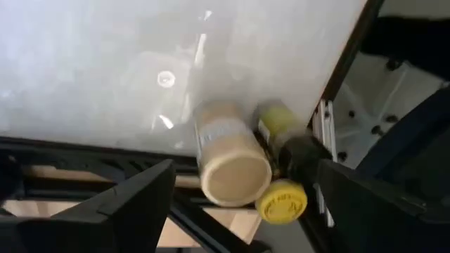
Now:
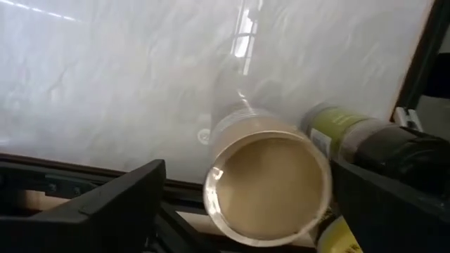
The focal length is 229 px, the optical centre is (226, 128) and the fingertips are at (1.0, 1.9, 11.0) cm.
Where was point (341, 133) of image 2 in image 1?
[276, 131]
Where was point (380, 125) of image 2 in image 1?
[298, 131]
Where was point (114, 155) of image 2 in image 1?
[108, 136]
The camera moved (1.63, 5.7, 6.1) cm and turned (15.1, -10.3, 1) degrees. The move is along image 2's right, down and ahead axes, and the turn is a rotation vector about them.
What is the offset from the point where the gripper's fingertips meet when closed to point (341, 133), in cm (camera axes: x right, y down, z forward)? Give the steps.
In image 1: (276, 131)
Lens distortion: small
With the camera's turn undone = (276, 131) rotated by (-15.1, 10.3, -1) degrees = (325, 194)
Parallax in y = 194 - 133 = 61 px
Pixels from centre = 194 - 128 = 66 px
Depth = (focal length * move down - pixels from centre * move ahead) / parallax = (229 * 5.7 - 66 * 6.1) / 61 = (1305.3 - 402.6) / 61 = 902.7 / 61 = 14.8 cm
Right of the camera = (x - centre x) * depth / focal length = (341 - 226) * 14.8 / 229 = 7.4 cm
Down from the camera = (y - centre y) * depth / focal length = (133 - 128) * 14.8 / 229 = 0.3 cm
From the fingertips = (right, down, depth) - fingertips = (7.4, 0.3, 14.8) - (1.0, 1.9, 11.0) = (6.4, -1.6, 3.8) cm
Would the fingertips close on that exact spot? no
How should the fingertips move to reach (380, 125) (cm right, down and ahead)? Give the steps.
In image 1: (298, 131)
Lens distortion: small
With the camera's turn undone = (298, 131) rotated by (-15.1, 10.3, -1) degrees = (351, 194)
Parallax in y = 194 - 125 = 69 px
Pixels from centre = 194 - 128 = 66 px
Depth = (focal length * move down - pixels from centre * move ahead) / parallax = (229 * 5.7 - 66 * 6.1) / 69 = (1305.3 - 402.6) / 69 = 902.7 / 69 = 13.1 cm
Right of the camera = (x - centre x) * depth / focal length = (380 - 226) * 13.1 / 229 = 8.8 cm
Down from the camera = (y - centre y) * depth / focal length = (125 - 128) * 13.1 / 229 = -0.2 cm
From the fingertips = (right, down, depth) - fingertips = (8.8, -0.2, 13.1) - (1.0, 1.9, 11.0) = (7.8, -2.1, 2.1) cm
Would the fingertips close on that exact spot? no
